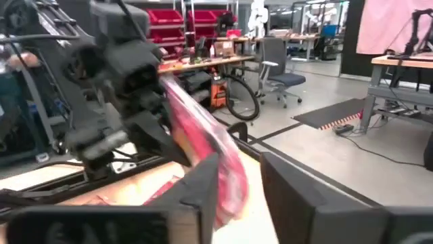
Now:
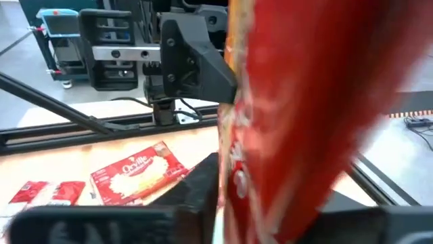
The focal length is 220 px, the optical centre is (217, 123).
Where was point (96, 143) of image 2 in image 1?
hidden
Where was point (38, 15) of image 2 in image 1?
out of view
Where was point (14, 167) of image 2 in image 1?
out of view
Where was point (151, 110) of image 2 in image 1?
[83, 168]
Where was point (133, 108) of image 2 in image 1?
[62, 171]
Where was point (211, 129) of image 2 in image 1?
[152, 173]
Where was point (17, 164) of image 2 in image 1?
out of view
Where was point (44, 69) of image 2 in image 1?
out of view
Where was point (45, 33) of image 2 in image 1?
out of view
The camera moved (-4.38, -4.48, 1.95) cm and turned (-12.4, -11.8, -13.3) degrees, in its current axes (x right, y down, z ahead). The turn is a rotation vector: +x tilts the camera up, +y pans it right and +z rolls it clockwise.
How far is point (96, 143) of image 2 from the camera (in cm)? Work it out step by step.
In image 1: hidden, so can't triangulate
Depth by eye ≈ 50.6 cm
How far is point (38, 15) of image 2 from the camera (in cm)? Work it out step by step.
In image 1: out of view, so can't triangulate
Depth by eye ≈ 186.8 cm
